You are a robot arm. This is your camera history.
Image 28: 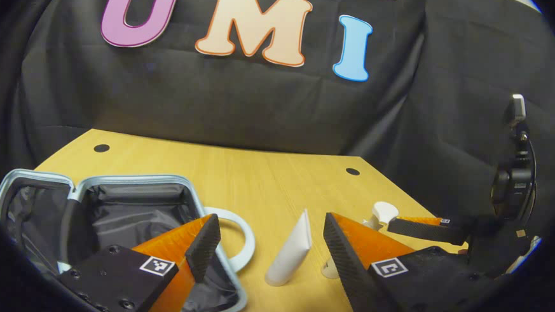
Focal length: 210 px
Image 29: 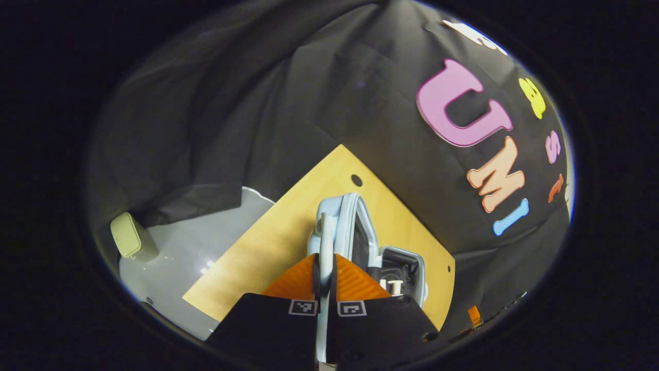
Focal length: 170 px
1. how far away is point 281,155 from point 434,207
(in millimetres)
approx. 797 millimetres
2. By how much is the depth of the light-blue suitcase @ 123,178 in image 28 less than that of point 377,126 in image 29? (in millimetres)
249 millimetres
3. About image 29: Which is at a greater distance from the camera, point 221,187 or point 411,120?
point 221,187
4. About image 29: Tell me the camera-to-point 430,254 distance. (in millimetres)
approx. 615 millimetres
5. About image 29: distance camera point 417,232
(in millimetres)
approx. 651 millimetres
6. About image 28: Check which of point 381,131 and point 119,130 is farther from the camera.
point 381,131
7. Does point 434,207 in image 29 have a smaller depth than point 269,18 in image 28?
no
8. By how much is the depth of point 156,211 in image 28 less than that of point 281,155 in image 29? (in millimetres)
476 millimetres
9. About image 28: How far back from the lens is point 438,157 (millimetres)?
approx. 599 millimetres
